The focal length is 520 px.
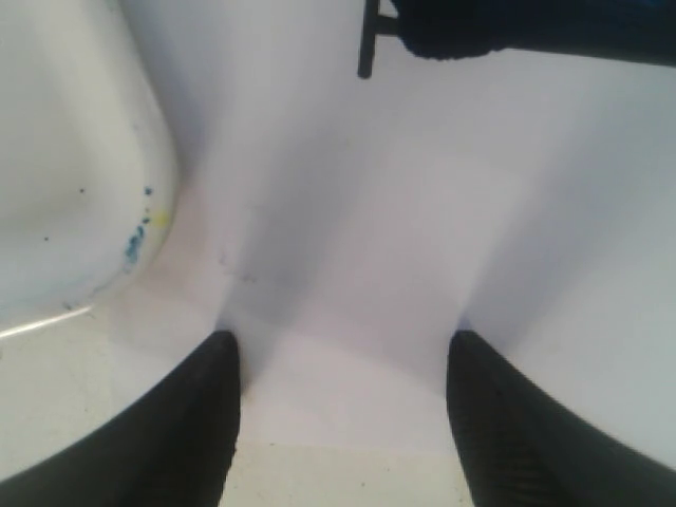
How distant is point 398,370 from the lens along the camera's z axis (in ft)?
0.41

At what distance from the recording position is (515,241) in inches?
4.48

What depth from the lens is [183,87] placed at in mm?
106

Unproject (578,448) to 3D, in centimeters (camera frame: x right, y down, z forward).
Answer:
(3.3, 3.0, 7.2)

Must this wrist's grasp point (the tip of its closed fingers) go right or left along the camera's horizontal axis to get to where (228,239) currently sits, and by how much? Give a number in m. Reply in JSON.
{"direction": "left", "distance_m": 0.025}

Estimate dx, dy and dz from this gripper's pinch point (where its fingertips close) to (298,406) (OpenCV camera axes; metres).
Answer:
(-0.011, 0.011, 0.008)

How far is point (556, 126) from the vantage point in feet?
0.35

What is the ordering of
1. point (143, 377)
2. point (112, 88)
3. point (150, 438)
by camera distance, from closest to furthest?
1. point (150, 438)
2. point (112, 88)
3. point (143, 377)

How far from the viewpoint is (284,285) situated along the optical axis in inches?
4.66

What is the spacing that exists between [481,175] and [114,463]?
0.08 m

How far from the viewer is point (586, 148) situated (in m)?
0.11

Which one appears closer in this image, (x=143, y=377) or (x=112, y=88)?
(x=112, y=88)

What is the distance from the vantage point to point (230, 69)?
0.10m

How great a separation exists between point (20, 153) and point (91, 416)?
0.07 meters

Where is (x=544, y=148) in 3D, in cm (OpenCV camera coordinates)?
(4.3, -1.7, 10.8)

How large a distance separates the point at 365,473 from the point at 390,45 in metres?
0.10

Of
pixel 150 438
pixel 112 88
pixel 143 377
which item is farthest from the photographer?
pixel 143 377

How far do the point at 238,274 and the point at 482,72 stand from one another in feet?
0.22

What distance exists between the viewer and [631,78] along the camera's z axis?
0.340ft

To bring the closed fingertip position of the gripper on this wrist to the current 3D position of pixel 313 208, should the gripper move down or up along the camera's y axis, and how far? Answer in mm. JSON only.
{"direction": "up", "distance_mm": 37}

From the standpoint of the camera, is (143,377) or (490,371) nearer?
(490,371)

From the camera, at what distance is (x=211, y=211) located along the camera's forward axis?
4.47 inches

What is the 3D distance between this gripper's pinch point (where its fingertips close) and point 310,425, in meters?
0.02

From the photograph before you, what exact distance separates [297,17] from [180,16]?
23 mm

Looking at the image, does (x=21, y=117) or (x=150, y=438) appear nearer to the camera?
(x=150, y=438)

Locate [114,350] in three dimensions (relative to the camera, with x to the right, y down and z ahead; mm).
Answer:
(-53, 28, 124)

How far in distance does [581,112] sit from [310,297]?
69 mm
